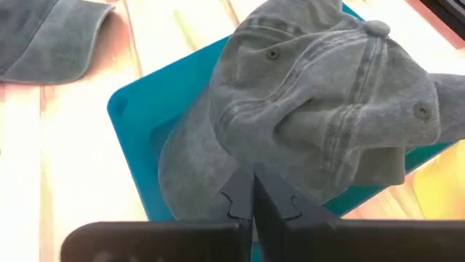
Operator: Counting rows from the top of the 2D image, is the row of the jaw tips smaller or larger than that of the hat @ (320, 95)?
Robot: Larger.
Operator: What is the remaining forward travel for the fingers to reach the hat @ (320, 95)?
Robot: 34 mm.
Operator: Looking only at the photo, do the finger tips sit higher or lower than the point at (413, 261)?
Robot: Higher.
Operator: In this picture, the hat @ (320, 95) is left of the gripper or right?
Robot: Right!
